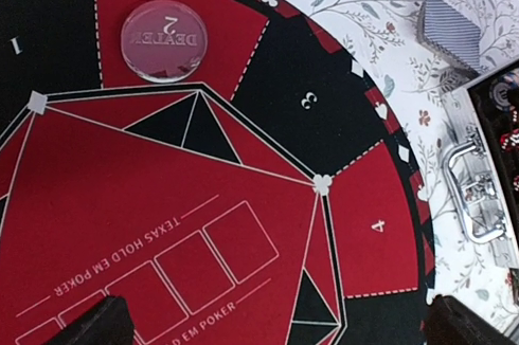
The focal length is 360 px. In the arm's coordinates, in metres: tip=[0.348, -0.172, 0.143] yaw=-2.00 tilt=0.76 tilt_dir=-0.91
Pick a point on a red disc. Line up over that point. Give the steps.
Red disc: pixel (164, 36)
Spot straight below the gripper: (193, 262)
Gap right in the image ≈ -0.028 m
Gap up in the image ≈ 0.147 m
Image right, in the arm's axes = (cos(yaw), sin(yaw)) = (cos(-2.00), sin(-2.00)) = (-0.416, -0.909)
Image up, in the arm's axes = (-sin(yaw), cos(yaw)) = (0.909, -0.416)
Move = gap right · image right + gap up · image up = -0.028 · (-0.416, -0.909) + 0.147 · (0.909, -0.416) = (0.145, -0.036) m
Goal = tip + move = (0.348, -0.172) + (0.145, -0.036) = (0.493, -0.208) m
Distance to move = √(0.145² + (-0.036)²) = 0.149 m
Lined up to begin with (within 0.02 m)? 0.149 ≥ 0.02, so no
